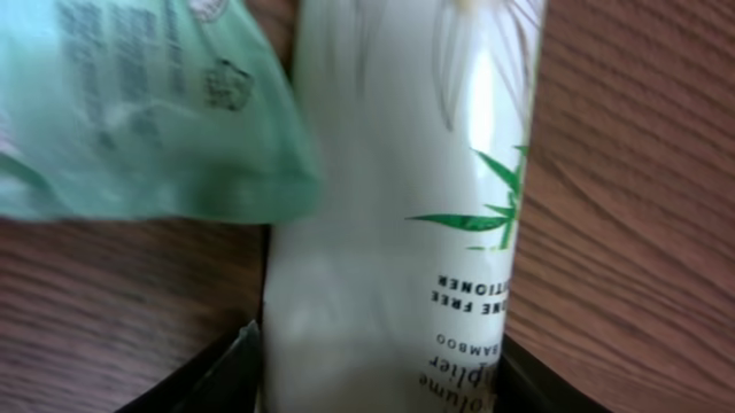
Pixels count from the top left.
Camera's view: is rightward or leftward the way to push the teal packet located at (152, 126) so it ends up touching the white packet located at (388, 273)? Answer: Rightward
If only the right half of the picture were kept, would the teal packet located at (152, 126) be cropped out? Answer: Yes
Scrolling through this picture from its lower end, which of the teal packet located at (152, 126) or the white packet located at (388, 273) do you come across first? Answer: The white packet
